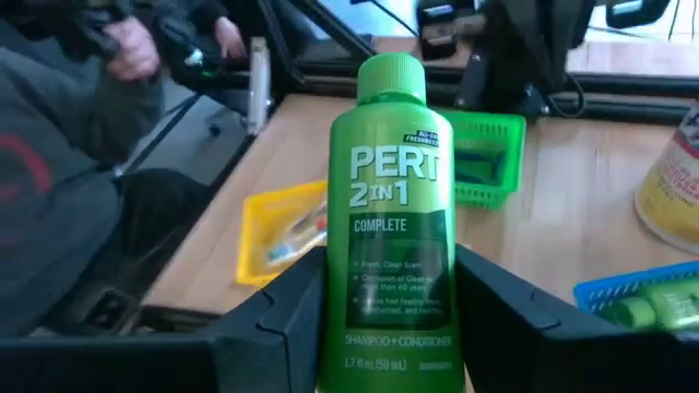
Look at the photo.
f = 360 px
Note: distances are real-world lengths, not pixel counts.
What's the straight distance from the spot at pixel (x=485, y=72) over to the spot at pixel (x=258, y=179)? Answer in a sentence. The straight-line distance between the spot at pixel (x=485, y=72) and the spot at pixel (x=258, y=179) is 347 millimeters.
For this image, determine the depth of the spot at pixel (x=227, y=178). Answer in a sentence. Looking through the camera, the spot at pixel (x=227, y=178) is about 534 millimeters away.
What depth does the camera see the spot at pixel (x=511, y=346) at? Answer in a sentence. The spot at pixel (x=511, y=346) lies at roughly 66 millimeters from the camera.
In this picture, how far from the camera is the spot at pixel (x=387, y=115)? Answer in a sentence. The estimated depth of the spot at pixel (x=387, y=115) from the camera is 93 millimeters.
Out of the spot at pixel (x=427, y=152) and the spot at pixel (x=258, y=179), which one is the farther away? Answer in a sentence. Checking the spot at pixel (x=427, y=152) against the spot at pixel (x=258, y=179), the farther from the camera turns out to be the spot at pixel (x=258, y=179).
